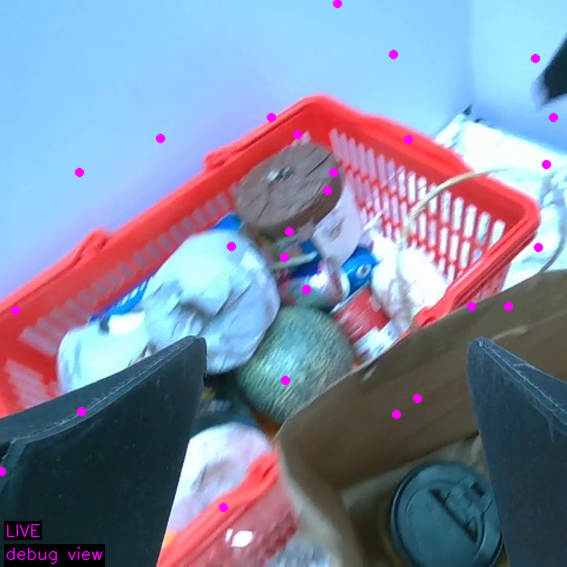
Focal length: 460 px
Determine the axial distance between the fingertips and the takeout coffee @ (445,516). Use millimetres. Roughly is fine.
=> ~11 millimeters
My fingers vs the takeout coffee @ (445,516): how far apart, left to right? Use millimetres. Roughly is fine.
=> Right: 77 millimeters
